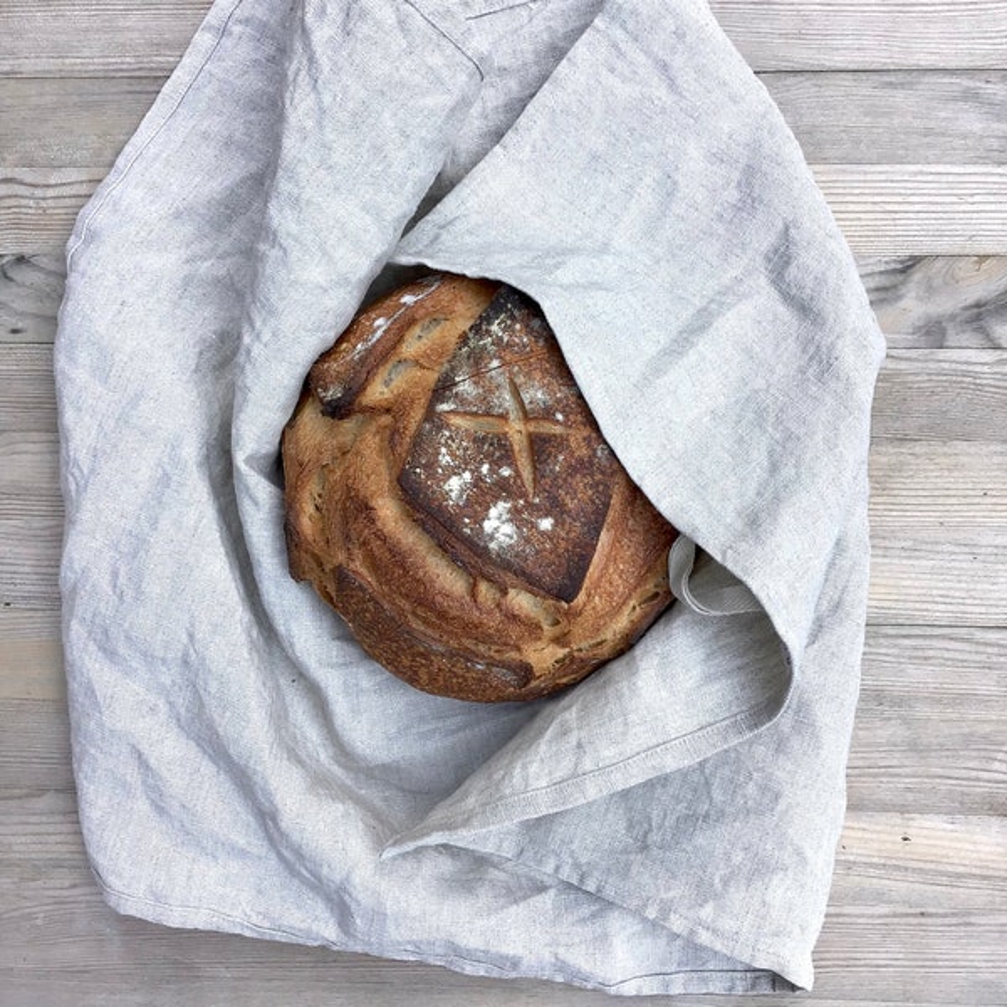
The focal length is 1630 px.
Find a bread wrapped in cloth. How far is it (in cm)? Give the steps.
Pixel: (467, 499)
Edge pixels: (363, 311), (568, 683)
Apparent span = √((568 - 363)² + (683 - 311)²) = 425 px
Real span ≈ 23.0 cm
Distance = focal length · real span / apparent span = 1630 · 23.0 / 425 = 88.2 cm
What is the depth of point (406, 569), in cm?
88.0
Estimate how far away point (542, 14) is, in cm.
94.1
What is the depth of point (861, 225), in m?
1.000
